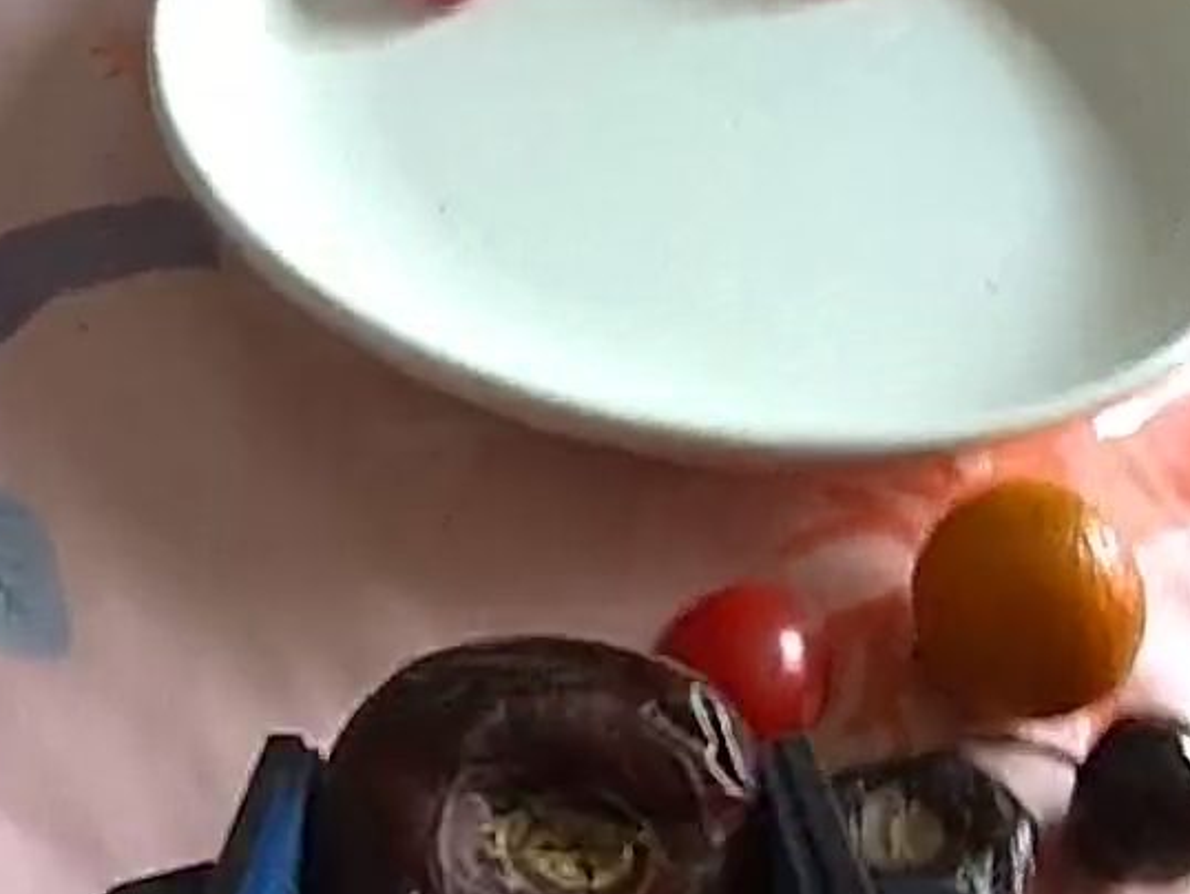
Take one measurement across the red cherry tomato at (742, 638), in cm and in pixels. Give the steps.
True size ≈ 2.6 cm
Edges: (697, 601), (824, 705)
Apparent size = √((824 − 697)² + (705 − 601)²) = 164 px
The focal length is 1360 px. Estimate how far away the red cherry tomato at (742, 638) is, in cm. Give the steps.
Depth = focal length × true size ÷ apparent size = 1360 × 2.6 ÷ 164 = 21.6 cm
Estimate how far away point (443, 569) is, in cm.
23.5
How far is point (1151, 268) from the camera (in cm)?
26.8
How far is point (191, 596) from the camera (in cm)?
23.0
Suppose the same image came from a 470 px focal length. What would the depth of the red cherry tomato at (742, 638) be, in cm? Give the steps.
Depth = focal length × true size ÷ apparent size = 470 × 2.6 ÷ 164 = 7.5 cm
